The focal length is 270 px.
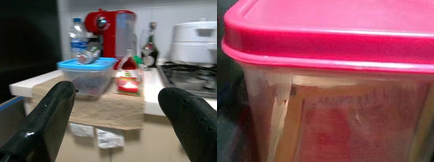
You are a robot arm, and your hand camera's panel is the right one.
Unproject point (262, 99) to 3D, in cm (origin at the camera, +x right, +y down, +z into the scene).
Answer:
(-1.6, 0.5, 6.6)

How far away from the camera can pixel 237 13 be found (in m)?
0.06

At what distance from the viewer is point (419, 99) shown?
64mm

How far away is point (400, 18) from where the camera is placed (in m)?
0.07

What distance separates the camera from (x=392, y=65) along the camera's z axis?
0.06 meters

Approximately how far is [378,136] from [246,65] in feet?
0.13

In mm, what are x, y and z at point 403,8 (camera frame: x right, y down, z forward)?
(21, -20, 74)

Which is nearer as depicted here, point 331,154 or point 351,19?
point 351,19

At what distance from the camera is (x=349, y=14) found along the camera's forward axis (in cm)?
6.6

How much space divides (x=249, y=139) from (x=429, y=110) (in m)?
0.05

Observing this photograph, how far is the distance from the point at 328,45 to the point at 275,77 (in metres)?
0.01

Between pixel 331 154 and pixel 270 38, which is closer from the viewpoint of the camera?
pixel 270 38

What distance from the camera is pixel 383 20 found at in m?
0.06

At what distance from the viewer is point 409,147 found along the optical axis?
0.07m

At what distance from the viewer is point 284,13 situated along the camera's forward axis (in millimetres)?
66

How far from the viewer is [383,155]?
3.15 inches

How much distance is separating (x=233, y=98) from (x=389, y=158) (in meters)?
0.05

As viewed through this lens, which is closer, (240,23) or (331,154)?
(240,23)

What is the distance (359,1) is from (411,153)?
47mm

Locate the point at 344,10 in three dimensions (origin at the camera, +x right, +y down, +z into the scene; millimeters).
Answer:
(5, -19, 71)

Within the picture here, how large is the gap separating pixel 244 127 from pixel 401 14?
4.9cm
